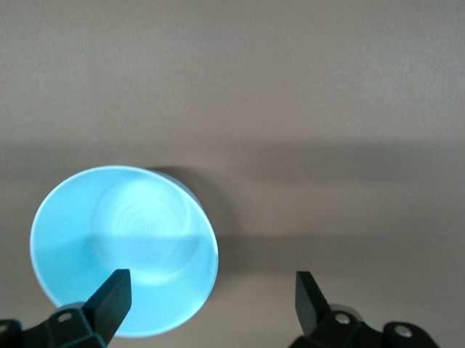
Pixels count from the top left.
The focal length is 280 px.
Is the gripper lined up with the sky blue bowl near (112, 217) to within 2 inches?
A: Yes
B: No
B
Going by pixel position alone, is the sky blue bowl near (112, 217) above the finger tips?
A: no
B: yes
B
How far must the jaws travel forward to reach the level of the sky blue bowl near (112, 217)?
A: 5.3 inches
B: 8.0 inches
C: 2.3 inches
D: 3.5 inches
C
